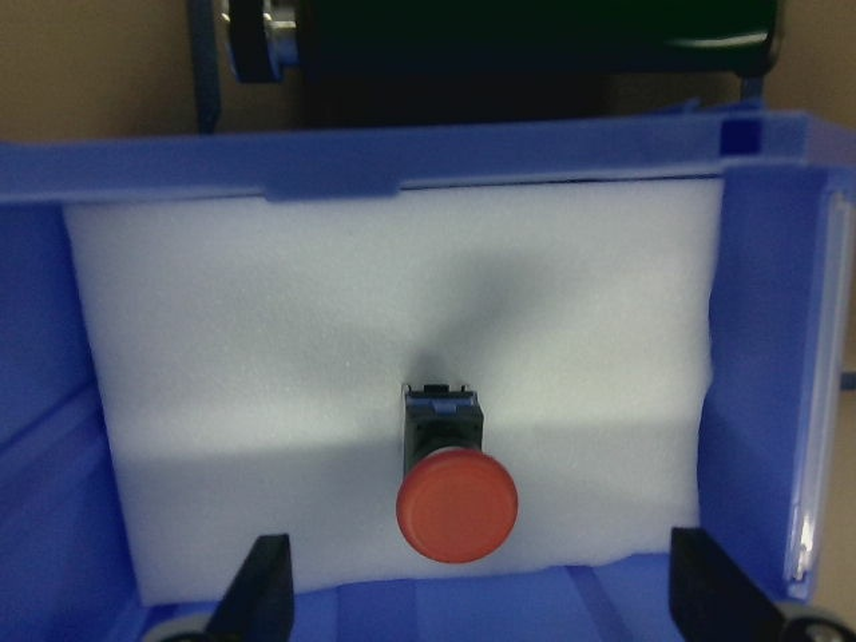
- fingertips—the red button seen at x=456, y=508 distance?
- It measures 3.1 cm.
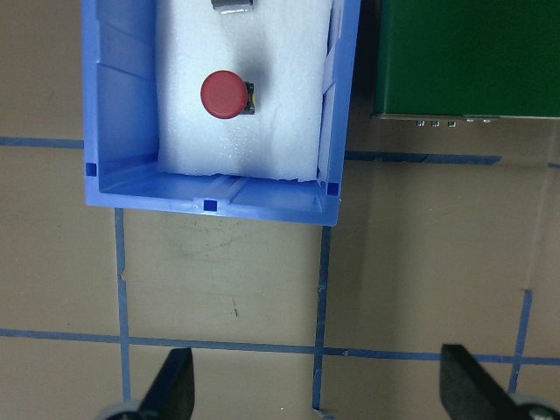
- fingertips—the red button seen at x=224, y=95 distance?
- It measures 23.4 cm.
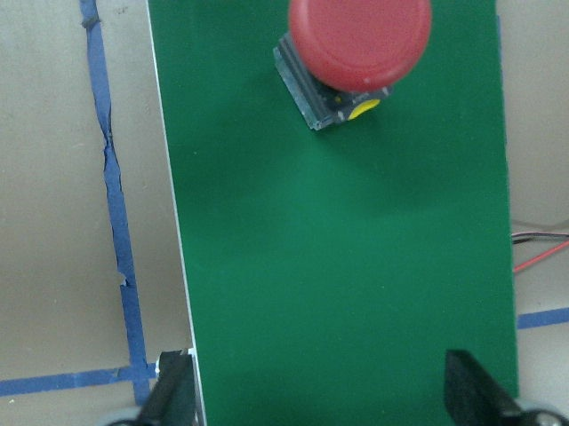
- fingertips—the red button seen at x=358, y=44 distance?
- It measures 11.4 cm.
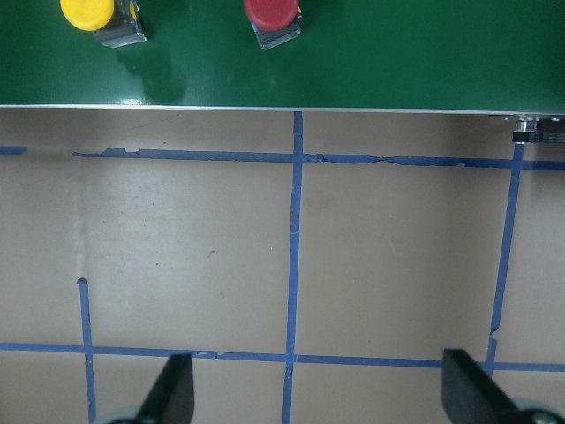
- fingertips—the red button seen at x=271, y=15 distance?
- It measures 26.3 cm.
